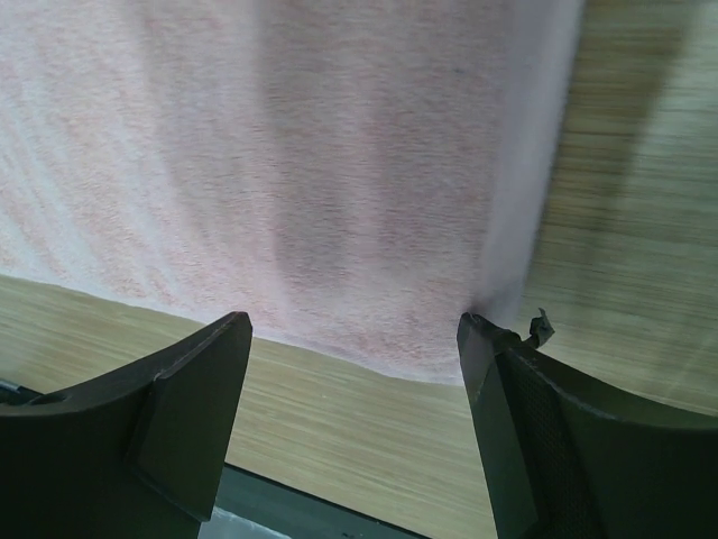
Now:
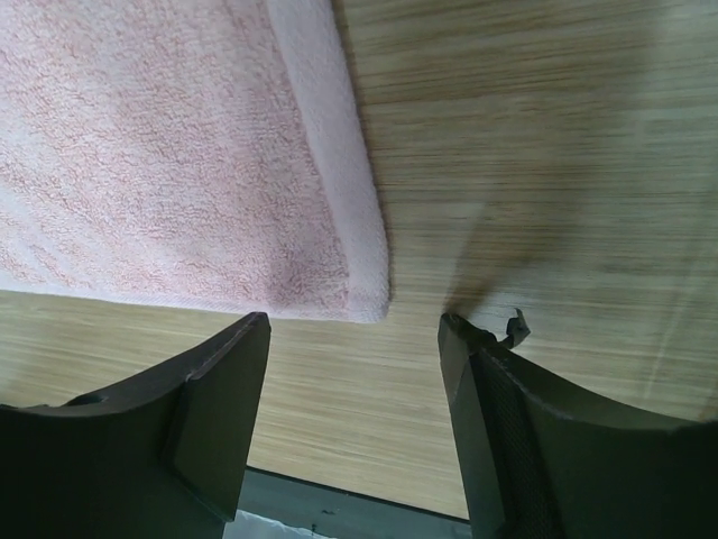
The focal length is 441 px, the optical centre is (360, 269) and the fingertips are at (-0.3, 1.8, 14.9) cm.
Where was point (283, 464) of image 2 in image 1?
[320, 486]
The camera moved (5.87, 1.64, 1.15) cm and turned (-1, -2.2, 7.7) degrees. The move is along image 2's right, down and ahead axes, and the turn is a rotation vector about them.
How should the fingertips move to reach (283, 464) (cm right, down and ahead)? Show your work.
Match in image 1: (320, 486)
Lens distortion: small
With the camera's turn undone = (320, 486) rotated by (1, 2.2, -7.7) degrees = (366, 478)
Parallax in x = 366 - 283 = 83 px
Pixels from centre = 366 - 360 = 6 px
Depth = (focal length · move right - pixels from centre · move ahead) / parallax = (441 · 5.87 - 6 · 1.15) / 83 = (2588.67 - 6.9) / 83 = 2581.77 / 83 = 31.1 cm
Right of the camera ≈ -5.5 cm
Down from the camera ≈ 13.9 cm
From the fingertips = (right, down, depth) - fingertips = (-5.5, 13.9, 31.1) - (-0.3, 1.8, 14.9) = (-5.2, 12.1, 16.2) cm
Would the fingertips close on that exact spot? no
